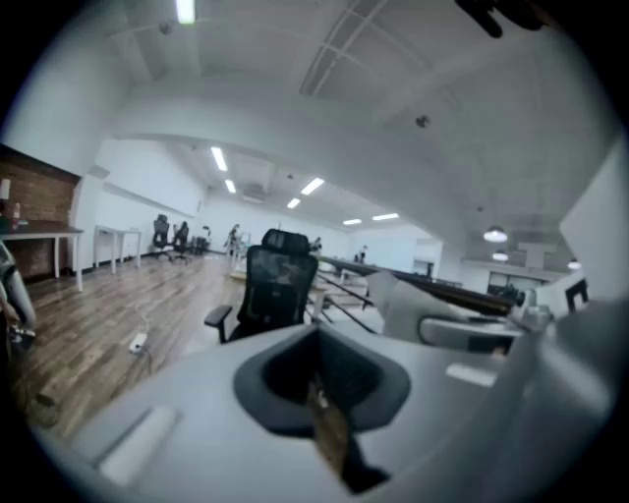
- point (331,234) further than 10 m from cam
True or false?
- False.
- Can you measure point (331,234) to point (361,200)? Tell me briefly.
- The segment joining point (331,234) and point (361,200) has a length of 1.79 m.
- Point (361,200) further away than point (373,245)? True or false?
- False.
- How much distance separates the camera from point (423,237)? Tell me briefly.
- The camera is separated from point (423,237) by 4.68 m.
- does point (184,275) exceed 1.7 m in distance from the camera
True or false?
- True.
